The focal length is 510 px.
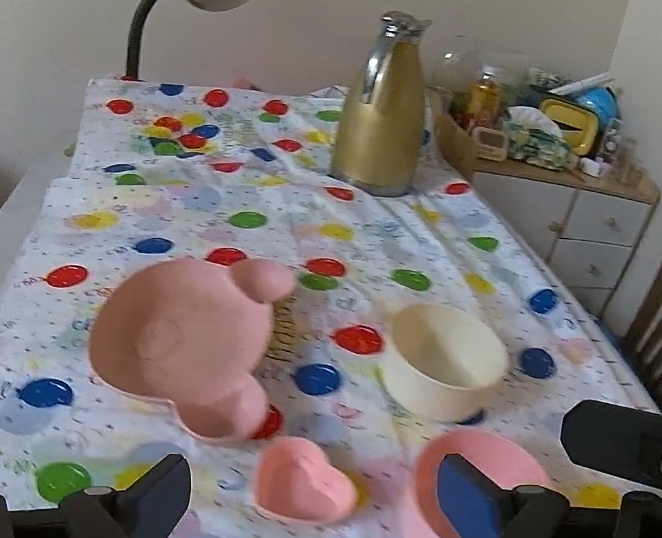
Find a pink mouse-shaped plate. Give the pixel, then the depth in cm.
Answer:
(184, 343), 46.1 cm

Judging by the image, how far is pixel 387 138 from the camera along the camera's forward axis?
2.544ft

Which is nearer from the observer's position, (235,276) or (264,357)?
(264,357)

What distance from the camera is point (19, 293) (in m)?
0.48

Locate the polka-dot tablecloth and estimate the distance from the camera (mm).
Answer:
(211, 207), 688 mm

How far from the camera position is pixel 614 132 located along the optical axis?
120.9 centimetres

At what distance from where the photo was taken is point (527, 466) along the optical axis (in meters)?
0.34

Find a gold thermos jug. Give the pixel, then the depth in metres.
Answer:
[379,111], 0.752 metres

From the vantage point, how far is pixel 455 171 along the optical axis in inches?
39.68

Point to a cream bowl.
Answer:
[444,361]

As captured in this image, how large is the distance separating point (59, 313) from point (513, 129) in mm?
945

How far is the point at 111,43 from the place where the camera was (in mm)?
971

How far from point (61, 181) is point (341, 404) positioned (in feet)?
1.72

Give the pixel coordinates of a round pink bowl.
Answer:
(512, 463)

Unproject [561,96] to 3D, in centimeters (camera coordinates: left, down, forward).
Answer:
(-60.0, -46.7, 119.9)

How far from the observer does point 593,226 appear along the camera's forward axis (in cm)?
114.9

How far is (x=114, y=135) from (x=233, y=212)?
12.24 inches

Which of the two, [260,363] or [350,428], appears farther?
[260,363]

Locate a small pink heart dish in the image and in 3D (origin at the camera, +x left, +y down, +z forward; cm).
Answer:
(304, 491), at (1.9, 16.2, 35.2)

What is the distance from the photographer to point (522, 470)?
348 mm

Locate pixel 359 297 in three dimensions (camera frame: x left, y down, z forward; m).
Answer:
(-0.032, 0.031, 0.567)

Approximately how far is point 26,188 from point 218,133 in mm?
354

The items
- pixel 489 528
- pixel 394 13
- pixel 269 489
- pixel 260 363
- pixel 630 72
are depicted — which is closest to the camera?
pixel 489 528
